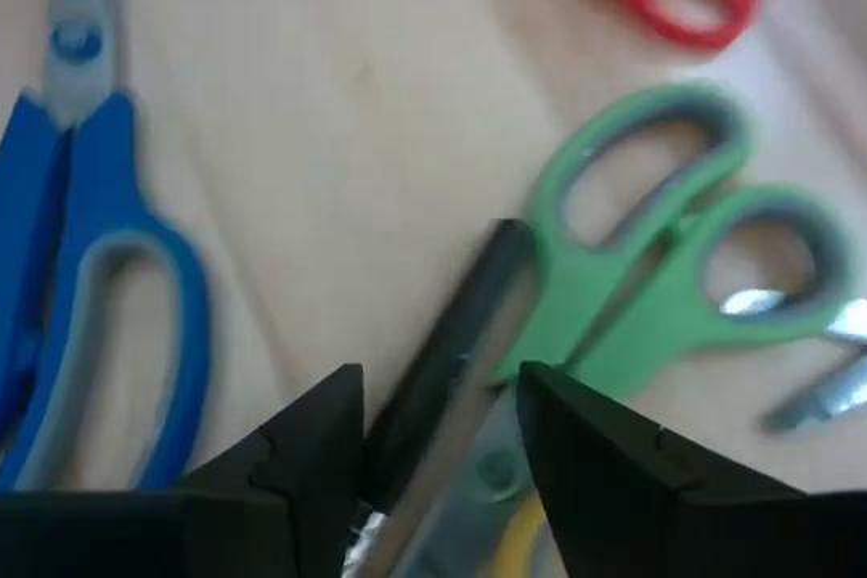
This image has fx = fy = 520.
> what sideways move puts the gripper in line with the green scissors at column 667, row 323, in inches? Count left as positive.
-2.1
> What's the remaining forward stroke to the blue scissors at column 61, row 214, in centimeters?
1.8
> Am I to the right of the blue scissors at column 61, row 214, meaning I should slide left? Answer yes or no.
yes
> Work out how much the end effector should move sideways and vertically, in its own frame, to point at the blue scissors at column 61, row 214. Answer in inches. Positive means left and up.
(3.4, 1.3)
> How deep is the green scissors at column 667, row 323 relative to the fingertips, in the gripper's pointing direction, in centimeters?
1.8
